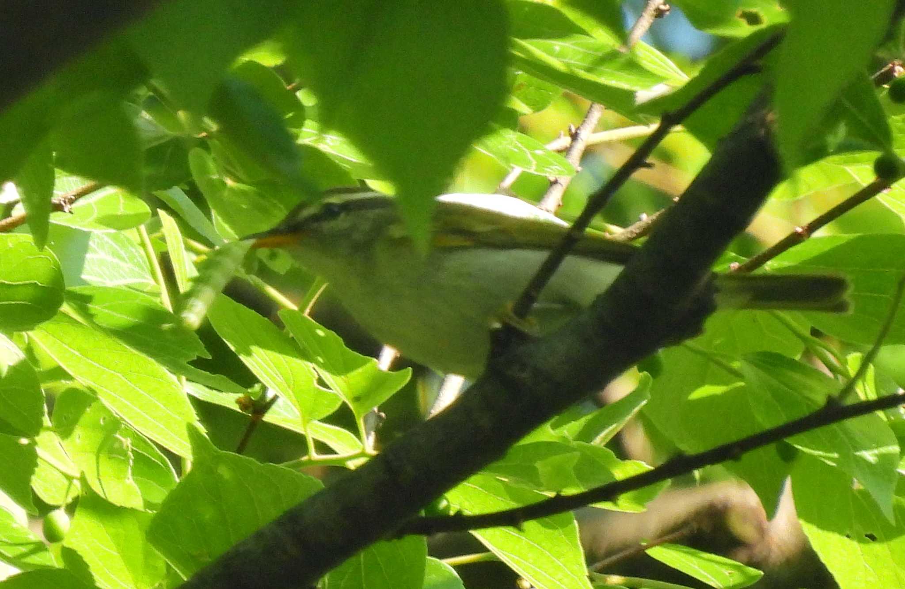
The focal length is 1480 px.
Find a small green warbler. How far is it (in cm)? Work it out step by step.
Location: (480, 272)
Edge pixels: (249, 236), (842, 299)
Span in the image = sqrt((842 - 249)**2 + (299 - 236)**2) = 596 px
Physical span ~ 12.8 cm
Depth = focal length * physical span / span in the image = 1480 * 12.8 / 596 = 31.8 cm
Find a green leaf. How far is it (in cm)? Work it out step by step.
Location: (720, 394)
Edge pixels: (713, 315), (767, 512)
Span in the image = sqrt((767 - 713)**2 + (512 - 315)**2) = 204 px
Physical span ~ 4.2 cm
Depth = focal length * physical span / span in the image = 1480 * 4.2 / 204 = 30.5 cm
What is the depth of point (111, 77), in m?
0.172
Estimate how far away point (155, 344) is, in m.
0.260
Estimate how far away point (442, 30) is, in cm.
16.3
